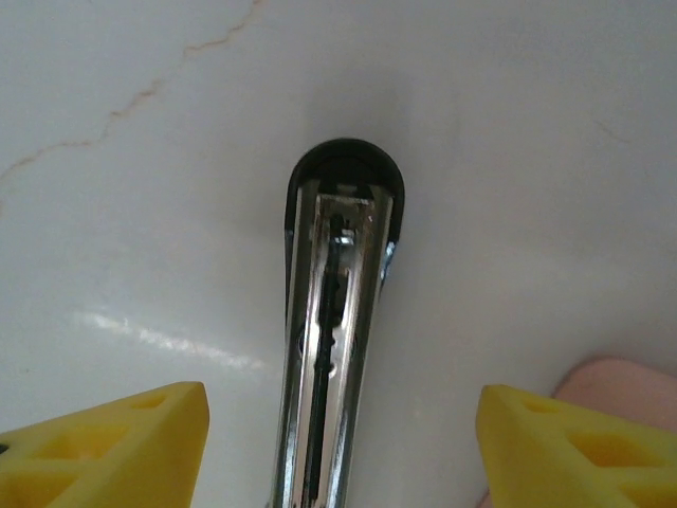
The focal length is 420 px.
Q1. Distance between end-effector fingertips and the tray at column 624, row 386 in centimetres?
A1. About 10.0 cm.

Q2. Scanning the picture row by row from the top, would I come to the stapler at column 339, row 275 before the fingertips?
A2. Yes.

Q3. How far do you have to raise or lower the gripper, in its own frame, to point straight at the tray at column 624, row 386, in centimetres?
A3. 2.6 cm down.

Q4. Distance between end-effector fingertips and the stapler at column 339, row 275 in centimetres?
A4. About 2.9 cm.

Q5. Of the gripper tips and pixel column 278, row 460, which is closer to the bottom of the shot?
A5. Pixel column 278, row 460.

